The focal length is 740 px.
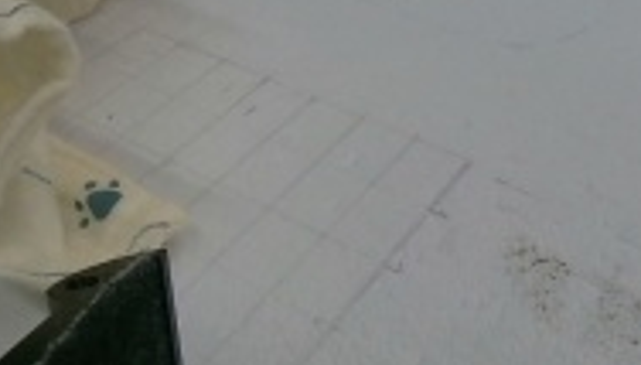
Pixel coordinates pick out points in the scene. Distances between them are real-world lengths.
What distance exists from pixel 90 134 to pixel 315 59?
0.078 metres

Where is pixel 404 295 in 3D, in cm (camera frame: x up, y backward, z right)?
(-2.9, -19.0, 2.2)

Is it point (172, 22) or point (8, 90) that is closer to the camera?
point (8, 90)

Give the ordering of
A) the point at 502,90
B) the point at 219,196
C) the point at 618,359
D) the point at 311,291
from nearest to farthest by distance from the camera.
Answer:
1. the point at 618,359
2. the point at 311,291
3. the point at 219,196
4. the point at 502,90

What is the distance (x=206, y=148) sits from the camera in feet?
0.778

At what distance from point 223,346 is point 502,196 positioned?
8.9 centimetres

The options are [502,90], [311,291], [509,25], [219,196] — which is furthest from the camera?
[509,25]

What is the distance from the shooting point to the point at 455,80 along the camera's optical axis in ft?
0.830

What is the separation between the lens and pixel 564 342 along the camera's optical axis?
174 mm

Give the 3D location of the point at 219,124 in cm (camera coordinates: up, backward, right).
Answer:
(1.8, -24.5, -3.1)

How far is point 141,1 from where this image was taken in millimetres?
302

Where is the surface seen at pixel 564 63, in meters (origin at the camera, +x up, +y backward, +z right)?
(0.042, -0.256, 0.086)

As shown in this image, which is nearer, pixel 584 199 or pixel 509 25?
pixel 584 199

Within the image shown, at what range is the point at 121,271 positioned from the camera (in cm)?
8.7

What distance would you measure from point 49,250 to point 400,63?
0.421ft

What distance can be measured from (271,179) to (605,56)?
0.128 m

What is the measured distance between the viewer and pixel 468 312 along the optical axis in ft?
0.602

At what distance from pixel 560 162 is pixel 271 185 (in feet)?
0.287

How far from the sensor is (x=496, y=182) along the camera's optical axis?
0.216m

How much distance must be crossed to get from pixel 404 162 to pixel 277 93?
53mm

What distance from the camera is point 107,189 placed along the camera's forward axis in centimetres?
22.5

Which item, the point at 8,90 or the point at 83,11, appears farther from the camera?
the point at 83,11

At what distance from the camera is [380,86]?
0.832 ft
